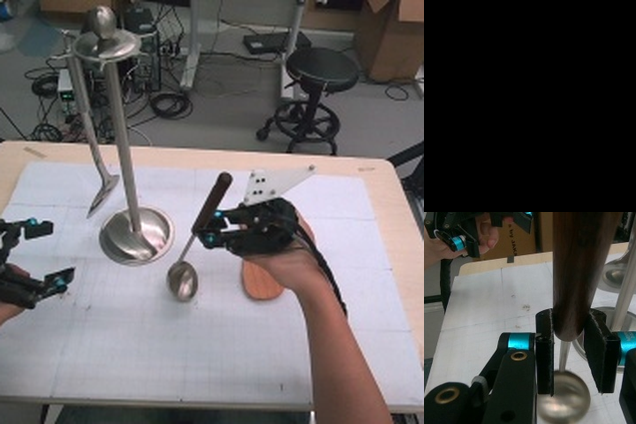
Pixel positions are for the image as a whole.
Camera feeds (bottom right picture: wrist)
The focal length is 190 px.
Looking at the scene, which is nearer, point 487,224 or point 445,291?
point 487,224

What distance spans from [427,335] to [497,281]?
0.948m

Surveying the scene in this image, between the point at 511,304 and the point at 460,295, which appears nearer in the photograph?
the point at 511,304

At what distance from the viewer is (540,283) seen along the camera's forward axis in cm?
46.2

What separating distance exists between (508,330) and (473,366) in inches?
3.45

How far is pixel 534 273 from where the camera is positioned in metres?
0.496

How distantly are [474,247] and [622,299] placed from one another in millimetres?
212

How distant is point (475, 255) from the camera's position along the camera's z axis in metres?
0.247

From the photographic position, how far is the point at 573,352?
1.030 ft

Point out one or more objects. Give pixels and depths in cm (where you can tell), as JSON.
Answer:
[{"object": "dark handle", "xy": [578, 269], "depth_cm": 6.3}, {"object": "bowl", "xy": [563, 401]}]

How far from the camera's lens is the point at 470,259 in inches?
74.08

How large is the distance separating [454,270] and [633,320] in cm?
170.6

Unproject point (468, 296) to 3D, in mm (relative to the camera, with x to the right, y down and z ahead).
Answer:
(-139, -50, 455)

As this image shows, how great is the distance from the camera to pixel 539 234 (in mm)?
1706

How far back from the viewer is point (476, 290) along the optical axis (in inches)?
18.46

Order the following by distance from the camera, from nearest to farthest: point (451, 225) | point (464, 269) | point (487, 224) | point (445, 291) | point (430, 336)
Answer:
1. point (451, 225)
2. point (487, 224)
3. point (445, 291)
4. point (464, 269)
5. point (430, 336)

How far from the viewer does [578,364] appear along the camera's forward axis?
0.974 ft

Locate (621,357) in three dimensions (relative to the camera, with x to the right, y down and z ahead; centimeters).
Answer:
(3.5, 1.5, 7.0)
